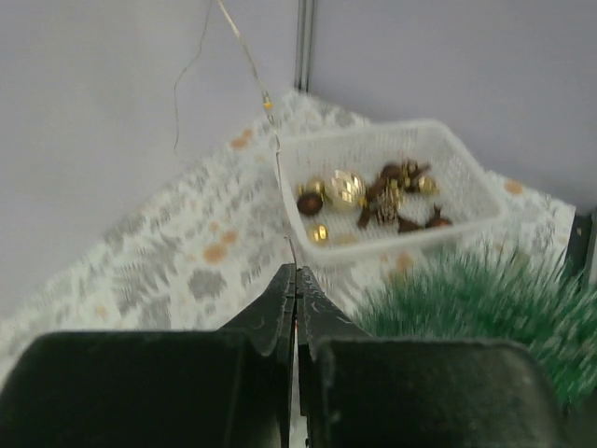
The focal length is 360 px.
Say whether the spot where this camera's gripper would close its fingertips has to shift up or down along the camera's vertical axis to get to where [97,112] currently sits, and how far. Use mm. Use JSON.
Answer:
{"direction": "up", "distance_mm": 183}

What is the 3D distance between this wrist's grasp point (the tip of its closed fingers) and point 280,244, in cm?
49.4

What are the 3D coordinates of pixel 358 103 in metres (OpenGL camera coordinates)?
(0.147, 0.310, -0.905)

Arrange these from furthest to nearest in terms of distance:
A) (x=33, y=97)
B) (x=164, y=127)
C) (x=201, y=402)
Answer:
(x=164, y=127) → (x=33, y=97) → (x=201, y=402)

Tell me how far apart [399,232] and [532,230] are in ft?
0.879

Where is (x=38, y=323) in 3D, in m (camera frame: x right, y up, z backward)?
(-0.387, -0.142, -0.532)

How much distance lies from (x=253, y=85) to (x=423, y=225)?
18.57 inches

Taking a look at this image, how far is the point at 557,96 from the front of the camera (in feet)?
2.185

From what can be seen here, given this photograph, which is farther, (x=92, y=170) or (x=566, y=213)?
(x=566, y=213)

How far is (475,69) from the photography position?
71.2cm

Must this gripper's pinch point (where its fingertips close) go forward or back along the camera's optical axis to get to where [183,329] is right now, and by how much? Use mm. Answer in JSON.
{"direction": "forward", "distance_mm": 390}

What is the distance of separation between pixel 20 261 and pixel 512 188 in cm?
89.4

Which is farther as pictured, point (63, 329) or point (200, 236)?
point (200, 236)

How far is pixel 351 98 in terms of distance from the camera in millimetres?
909

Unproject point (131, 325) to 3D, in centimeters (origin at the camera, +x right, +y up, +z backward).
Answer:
(-25.2, -14.6, -53.9)

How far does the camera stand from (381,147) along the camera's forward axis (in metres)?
0.722

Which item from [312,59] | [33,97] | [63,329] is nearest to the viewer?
[33,97]

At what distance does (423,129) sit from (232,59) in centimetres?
39.7

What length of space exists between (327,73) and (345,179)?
39.4 centimetres

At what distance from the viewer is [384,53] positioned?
2.589 feet

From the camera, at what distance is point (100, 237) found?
24.72 inches

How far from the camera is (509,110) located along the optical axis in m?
0.725

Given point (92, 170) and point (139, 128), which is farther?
point (139, 128)

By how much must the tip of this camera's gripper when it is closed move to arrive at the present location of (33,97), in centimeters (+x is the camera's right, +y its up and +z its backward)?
(-31.7, 17.5, -28.1)

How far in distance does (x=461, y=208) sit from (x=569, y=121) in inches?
10.41

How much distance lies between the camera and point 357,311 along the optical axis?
1.874ft

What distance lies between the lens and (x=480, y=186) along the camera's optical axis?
0.620 metres
